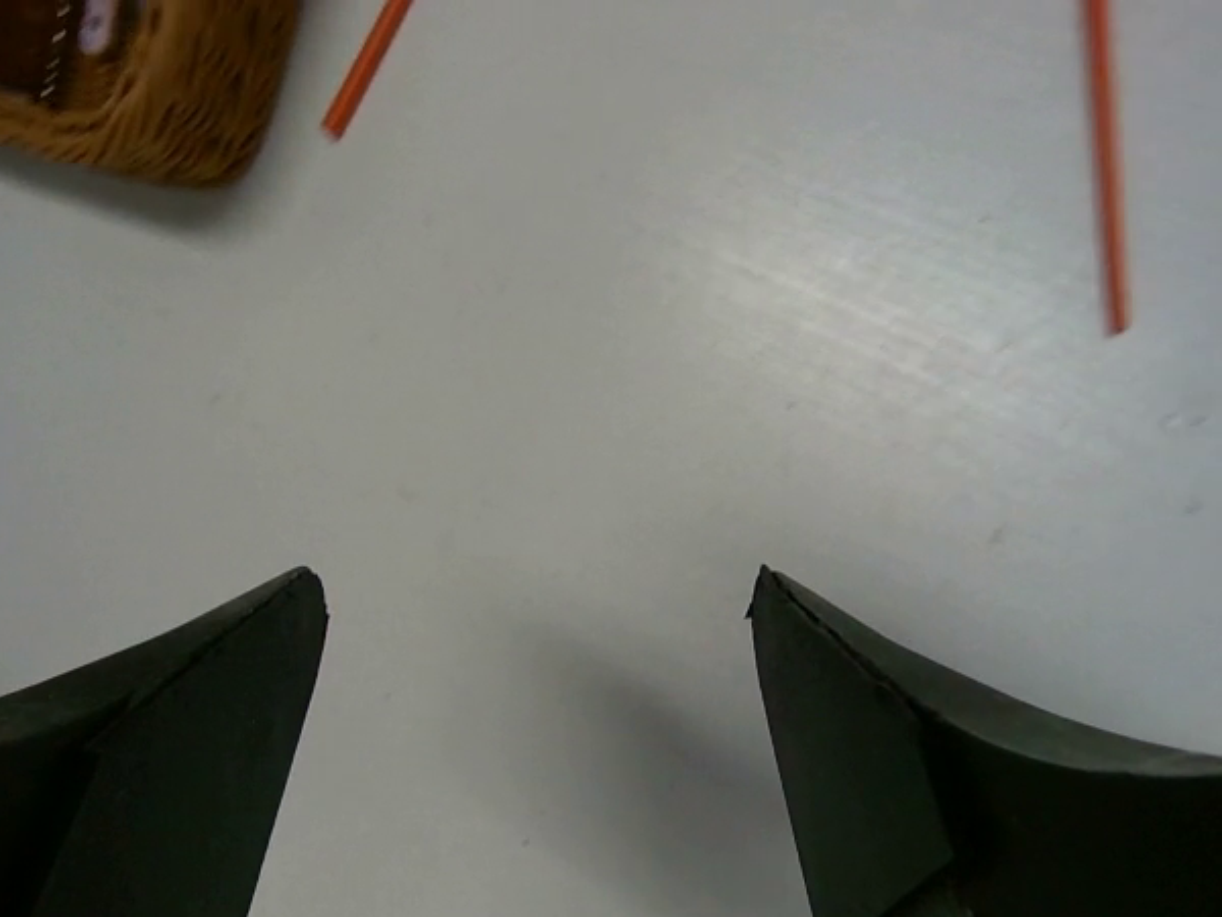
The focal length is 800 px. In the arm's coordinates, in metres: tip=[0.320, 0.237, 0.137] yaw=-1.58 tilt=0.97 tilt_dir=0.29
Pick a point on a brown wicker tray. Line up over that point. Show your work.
Brown wicker tray: pixel (174, 111)
Spot straight below the gripper: (697, 561)
Error right in the picture ≈ -0.172 m
Error up in the picture ≈ 0.154 m
Picture right, in the arm's axes = (cos(yaw), sin(yaw)) = (cos(-1.58), sin(-1.58)) = (-0.009, -1.000)
Picture up, in the arm's axes = (-sin(yaw), cos(yaw)) = (1.000, -0.009)
Move = error right × picture right + error up × picture up = -0.172 × (-0.009, -1.000) + 0.154 × (1.000, -0.009) = (0.156, 0.171) m
Target = tip + move = (0.320, 0.237) + (0.156, 0.171) = (0.476, 0.408) m
Distance to move = √(0.156² + 0.171²) = 0.231 m
Lined up to begin with (within 0.02 m)? 0.231 ≥ 0.02, so no
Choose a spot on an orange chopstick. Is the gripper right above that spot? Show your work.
Orange chopstick: pixel (347, 111)
Spot straight below the gripper: (697, 561)
Error right in the picture ≈ -0.135 m
Error up in the picture ≈ 0.169 m
Picture right, in the arm's axes = (cos(yaw), sin(yaw)) = (cos(-1.58), sin(-1.58)) = (-0.009, -1.000)
Picture up, in the arm's axes = (-sin(yaw), cos(yaw)) = (1.000, -0.009)
Move = error right × picture right + error up × picture up = -0.135 × (-0.009, -1.000) + 0.169 × (1.000, -0.009) = (0.170, 0.133) m
Target = tip + move = (0.320, 0.237) + (0.170, 0.133) = (0.490, 0.370) m
Distance to move = √(0.170² + 0.133²) = 0.216 m
Lined up (within 0.02 m)? 0.216 ≥ 0.02, so no
